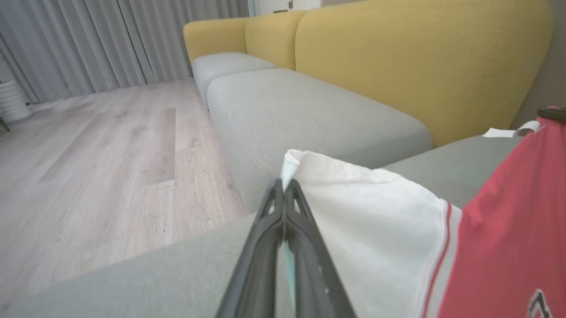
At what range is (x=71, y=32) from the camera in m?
2.305

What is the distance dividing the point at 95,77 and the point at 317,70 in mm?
2980

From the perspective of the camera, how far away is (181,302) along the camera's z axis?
0.736 feet

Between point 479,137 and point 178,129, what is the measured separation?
64.15 inches

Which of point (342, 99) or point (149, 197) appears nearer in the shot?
point (342, 99)

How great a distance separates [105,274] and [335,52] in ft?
3.740

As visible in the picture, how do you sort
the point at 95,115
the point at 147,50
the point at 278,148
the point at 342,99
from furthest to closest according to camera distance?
the point at 147,50 > the point at 95,115 > the point at 342,99 > the point at 278,148

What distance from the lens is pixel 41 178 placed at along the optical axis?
3.663ft

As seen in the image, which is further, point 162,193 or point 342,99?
point 162,193

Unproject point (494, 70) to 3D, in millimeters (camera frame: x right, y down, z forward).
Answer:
(546, -255, 528)

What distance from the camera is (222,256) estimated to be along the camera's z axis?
277 millimetres

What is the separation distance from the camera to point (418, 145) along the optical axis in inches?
24.24

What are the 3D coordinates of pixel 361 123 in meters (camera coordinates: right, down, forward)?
(0.223, -0.131, 0.615)

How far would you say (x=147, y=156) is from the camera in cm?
124.9

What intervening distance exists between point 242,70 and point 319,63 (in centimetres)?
52.4

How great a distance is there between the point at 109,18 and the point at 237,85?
8.722 ft

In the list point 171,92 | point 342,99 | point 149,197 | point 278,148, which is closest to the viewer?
point 278,148

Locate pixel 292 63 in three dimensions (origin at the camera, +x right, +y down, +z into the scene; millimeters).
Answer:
(63, -726, 1478)

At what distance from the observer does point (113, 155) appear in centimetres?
128.0

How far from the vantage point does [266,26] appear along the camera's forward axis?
170.9 centimetres

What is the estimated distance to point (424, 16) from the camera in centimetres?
63.3

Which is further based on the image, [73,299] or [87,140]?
[87,140]

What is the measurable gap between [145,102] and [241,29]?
123.8cm
